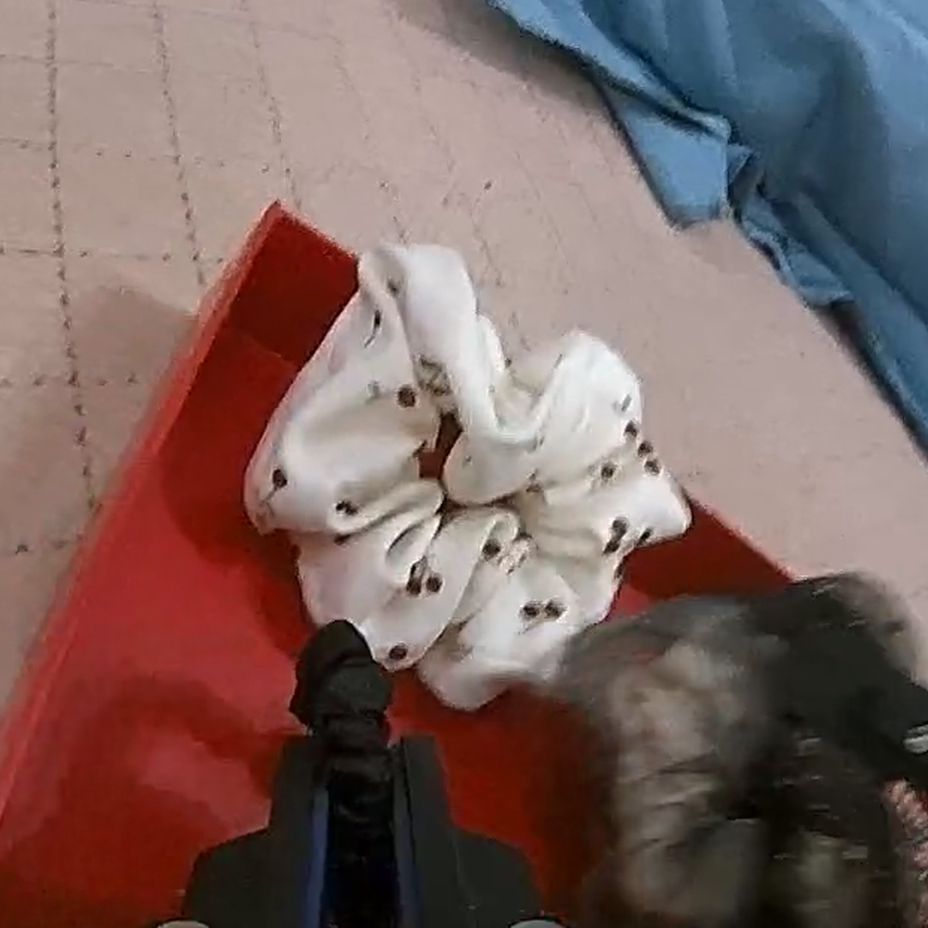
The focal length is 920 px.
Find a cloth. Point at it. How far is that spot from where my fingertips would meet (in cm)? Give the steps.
Where the fingertips would meet: pixel (369, 765), depth ≈ 13.1 cm
Cloth: pixel (480, 571), depth ≈ 16.9 cm
Ahead = object depth − fingertip depth = 16.9 − 13.1 = 3.8 cm
Right of the fingertips ≈ 2.0 cm
Down from the fingertips ≈ -2.6 cm
Total distance = √(ahead² + right² + down²) = √(3.8² + 2.0² + (-2.6)²) = 5.0 cm
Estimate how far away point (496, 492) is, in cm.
16.6
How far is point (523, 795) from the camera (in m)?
0.181
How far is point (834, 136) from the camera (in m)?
0.413
